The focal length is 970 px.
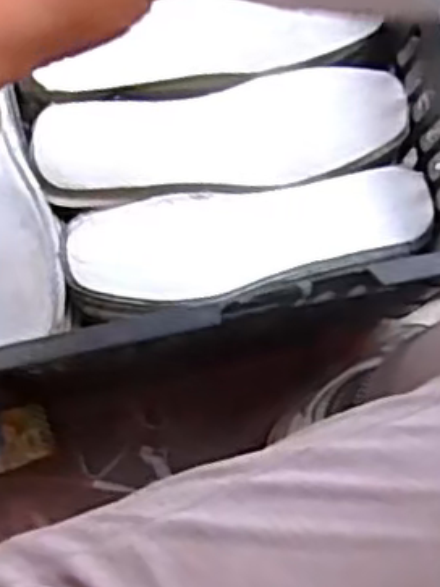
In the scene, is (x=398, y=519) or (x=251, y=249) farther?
(x=251, y=249)

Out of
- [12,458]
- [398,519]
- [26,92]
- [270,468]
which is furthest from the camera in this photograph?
[12,458]

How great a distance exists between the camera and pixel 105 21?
33.1 centimetres

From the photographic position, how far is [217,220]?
2.015ft

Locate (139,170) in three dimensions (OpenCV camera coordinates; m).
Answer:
(-0.051, -0.078, 0.617)

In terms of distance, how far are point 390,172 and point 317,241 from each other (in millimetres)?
66

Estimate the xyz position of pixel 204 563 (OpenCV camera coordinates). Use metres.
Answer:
(-0.006, 0.099, 0.356)

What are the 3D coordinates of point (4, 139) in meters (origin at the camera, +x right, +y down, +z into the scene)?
(-0.131, -0.093, 0.585)

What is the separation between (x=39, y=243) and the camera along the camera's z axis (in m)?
0.573

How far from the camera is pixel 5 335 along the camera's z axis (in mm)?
551

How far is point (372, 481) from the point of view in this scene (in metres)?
0.353

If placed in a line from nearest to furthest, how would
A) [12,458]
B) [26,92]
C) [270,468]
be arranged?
[270,468] → [26,92] → [12,458]

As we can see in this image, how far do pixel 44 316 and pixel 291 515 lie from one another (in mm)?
251

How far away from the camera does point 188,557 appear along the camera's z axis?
1.180ft

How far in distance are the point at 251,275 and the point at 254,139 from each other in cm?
9.1

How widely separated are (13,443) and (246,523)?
0.455 meters

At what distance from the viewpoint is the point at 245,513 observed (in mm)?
365

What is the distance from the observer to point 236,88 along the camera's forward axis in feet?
2.072

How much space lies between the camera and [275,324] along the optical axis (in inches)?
31.90

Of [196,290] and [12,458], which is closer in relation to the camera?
[196,290]

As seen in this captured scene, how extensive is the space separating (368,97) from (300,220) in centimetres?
9.1

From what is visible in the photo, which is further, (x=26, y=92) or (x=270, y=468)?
(x=26, y=92)

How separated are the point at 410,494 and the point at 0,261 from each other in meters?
0.310
